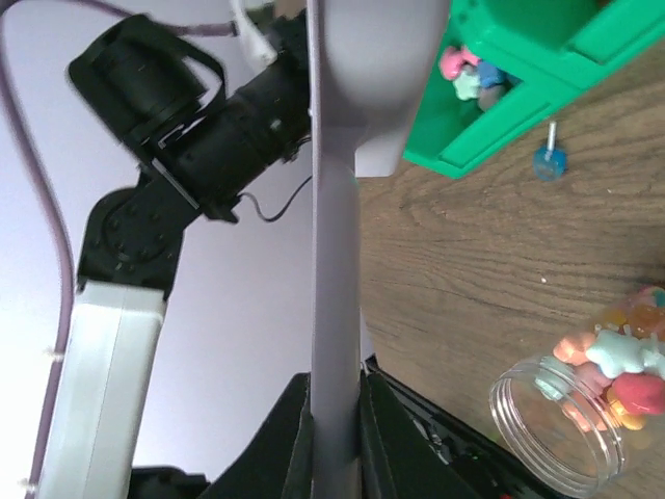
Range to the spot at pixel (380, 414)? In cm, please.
The depth is 6.9 cm.
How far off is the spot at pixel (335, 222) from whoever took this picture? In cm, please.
Somewhere near 8.1 cm.
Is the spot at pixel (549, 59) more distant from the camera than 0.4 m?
no
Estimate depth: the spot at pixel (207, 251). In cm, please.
I'd estimate 64.2 cm.
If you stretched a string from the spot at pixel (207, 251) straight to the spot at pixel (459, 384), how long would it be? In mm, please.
About 416 mm apart.
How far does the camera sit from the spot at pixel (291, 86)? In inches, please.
Looks like 11.2 in.
